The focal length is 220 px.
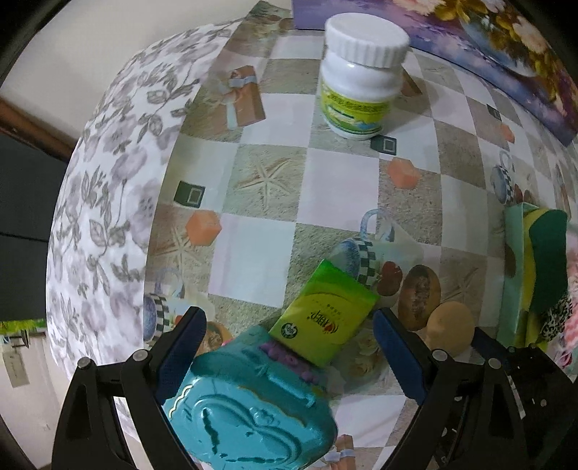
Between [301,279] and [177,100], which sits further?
[177,100]

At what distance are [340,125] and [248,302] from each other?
160 millimetres

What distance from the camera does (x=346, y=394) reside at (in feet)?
0.51

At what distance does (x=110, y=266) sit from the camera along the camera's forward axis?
0.20 metres

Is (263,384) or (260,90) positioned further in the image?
(260,90)

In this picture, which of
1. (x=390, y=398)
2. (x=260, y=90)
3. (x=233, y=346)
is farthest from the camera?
(x=260, y=90)

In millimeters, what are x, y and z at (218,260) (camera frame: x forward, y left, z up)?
(177, 58, -10)

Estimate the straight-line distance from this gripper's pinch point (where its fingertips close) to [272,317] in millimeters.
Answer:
45

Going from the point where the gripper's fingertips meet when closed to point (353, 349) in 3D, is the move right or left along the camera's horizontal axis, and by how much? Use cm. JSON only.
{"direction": "right", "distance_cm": 5.2}

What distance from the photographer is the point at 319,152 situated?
177 mm

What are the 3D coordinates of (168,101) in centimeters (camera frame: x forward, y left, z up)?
(21.0, 15.5, 19.1)

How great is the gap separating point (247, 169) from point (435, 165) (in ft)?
0.57

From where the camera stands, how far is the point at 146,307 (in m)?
0.16

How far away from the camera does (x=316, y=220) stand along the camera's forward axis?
6.77 inches

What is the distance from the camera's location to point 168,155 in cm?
19.8

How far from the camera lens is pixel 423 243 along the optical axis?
0.16 meters

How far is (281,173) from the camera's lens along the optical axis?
0.18m

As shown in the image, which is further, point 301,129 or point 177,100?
point 177,100

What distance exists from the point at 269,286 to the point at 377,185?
12.1 cm

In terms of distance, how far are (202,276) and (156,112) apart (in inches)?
8.87

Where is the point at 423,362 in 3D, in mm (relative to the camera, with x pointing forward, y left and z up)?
(65, -52, -44)

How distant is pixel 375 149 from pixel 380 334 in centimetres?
15.3

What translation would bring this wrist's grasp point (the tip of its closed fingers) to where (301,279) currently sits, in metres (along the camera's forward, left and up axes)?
(0.039, -0.011, 0.011)

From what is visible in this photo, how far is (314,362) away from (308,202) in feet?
0.40

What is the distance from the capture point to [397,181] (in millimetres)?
167

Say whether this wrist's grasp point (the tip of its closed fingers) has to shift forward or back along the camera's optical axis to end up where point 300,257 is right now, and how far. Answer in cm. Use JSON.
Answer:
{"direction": "forward", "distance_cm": 4.0}

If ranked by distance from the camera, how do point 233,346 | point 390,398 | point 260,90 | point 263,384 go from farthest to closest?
point 260,90, point 390,398, point 233,346, point 263,384
